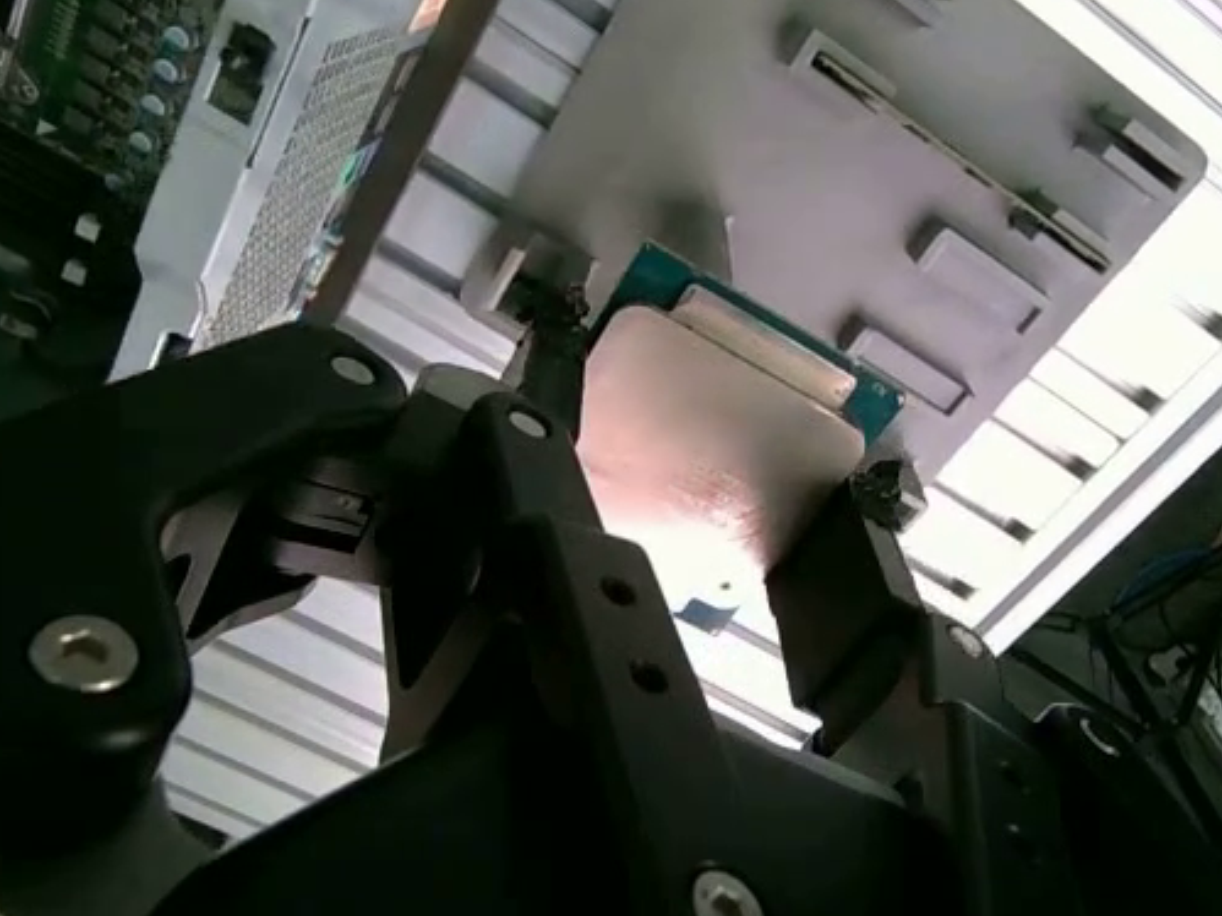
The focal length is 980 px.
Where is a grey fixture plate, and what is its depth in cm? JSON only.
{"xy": [691, 113], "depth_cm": 36.2}
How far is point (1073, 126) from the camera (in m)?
0.356
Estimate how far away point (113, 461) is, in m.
0.080
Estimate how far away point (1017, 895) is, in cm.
7.6
